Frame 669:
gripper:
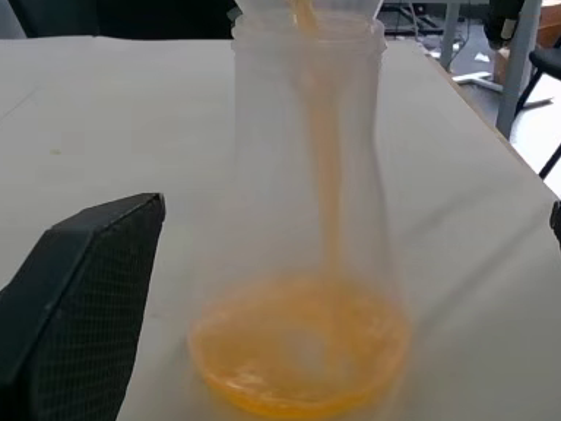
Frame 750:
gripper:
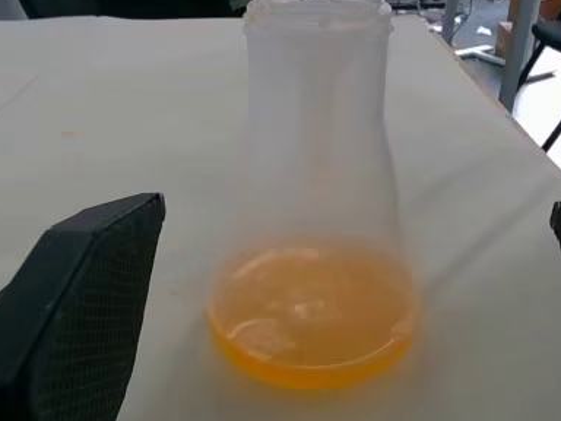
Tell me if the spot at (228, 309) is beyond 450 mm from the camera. no
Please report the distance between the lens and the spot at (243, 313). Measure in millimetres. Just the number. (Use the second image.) 245
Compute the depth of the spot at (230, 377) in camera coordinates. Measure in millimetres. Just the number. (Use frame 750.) 221
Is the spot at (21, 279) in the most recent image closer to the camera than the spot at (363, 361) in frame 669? yes
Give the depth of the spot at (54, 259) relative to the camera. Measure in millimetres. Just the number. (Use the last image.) 71
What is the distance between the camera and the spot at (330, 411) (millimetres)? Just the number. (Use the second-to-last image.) 213
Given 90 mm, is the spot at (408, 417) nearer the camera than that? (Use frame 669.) no
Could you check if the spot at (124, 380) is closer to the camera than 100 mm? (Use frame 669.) yes
